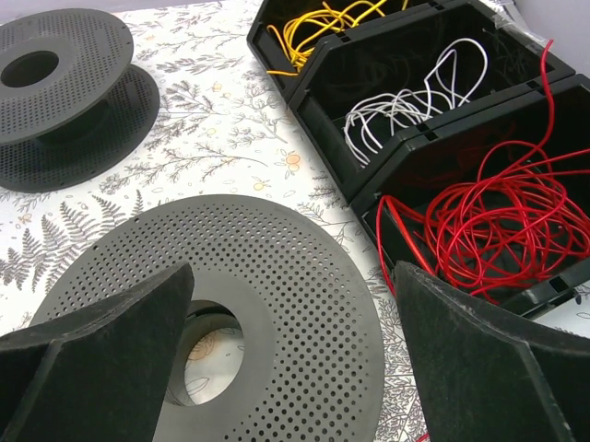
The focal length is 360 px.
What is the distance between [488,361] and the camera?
0.08 metres

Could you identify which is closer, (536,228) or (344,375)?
(344,375)

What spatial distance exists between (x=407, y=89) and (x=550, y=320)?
233 millimetres

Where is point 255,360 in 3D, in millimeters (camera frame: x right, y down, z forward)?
(-20, 69, 184)

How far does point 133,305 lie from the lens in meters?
0.10

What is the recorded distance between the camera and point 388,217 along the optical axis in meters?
0.23

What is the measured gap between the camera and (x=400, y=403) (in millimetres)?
227

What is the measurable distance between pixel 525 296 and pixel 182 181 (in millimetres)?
281

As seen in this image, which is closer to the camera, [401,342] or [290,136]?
[401,342]

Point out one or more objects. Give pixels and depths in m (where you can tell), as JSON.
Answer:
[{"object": "black tray", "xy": [415, 152], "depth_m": 0.231}, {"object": "red wire", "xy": [489, 222]}]

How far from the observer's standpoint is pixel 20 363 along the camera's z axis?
0.190 feet

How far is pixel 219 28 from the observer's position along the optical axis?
0.46m

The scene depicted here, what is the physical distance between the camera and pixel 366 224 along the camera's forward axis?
25.8 cm

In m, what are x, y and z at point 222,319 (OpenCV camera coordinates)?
(-0.048, 0.063, 0.241)

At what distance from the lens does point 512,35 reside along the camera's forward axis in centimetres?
28.1

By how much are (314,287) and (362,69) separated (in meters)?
0.21

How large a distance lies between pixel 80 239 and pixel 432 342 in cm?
30.8

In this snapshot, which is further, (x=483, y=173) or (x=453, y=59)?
(x=453, y=59)
